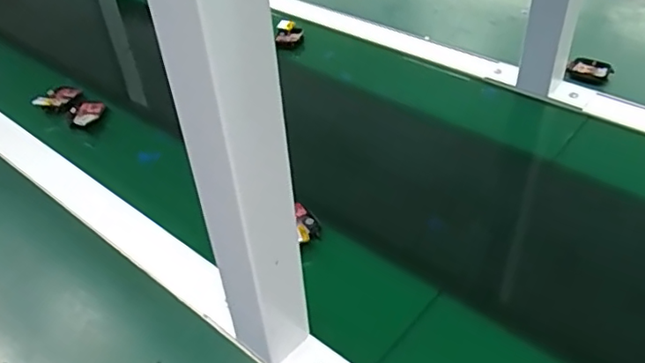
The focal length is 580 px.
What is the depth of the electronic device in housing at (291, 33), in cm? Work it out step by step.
Endpoints: (275, 34), (303, 34)
Physical size ≈ 3.9 cm
Size in the image = 303 − 275 = 28 px
Distance = focal length × physical size / size in the image = 580 × 3.9 / 28 = 80.8 cm
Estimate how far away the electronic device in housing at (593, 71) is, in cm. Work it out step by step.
Endpoints: (569, 62), (613, 73)
Physical size ≈ 5.3 cm
Size in the image = √((613 − 569)² + (73 − 62)²) = 45 px
Distance = focal length × physical size / size in the image = 580 × 5.3 / 45 = 68.3 cm
